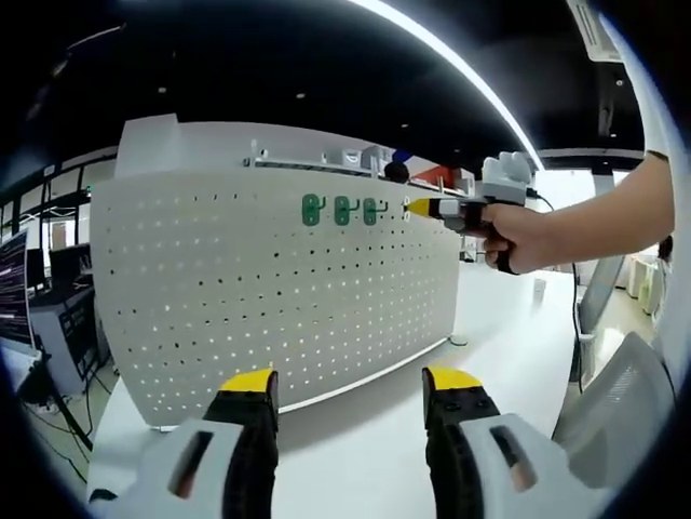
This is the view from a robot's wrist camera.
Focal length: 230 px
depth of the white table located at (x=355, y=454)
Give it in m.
0.228 metres
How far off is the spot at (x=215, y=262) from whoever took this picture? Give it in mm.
245 millimetres
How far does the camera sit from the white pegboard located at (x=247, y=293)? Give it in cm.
27.2 centimetres
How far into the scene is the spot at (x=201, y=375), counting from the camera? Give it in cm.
23.9 centimetres
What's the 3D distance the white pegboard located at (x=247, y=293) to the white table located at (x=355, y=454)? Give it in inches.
10.3 inches
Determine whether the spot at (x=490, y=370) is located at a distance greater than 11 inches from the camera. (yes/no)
yes
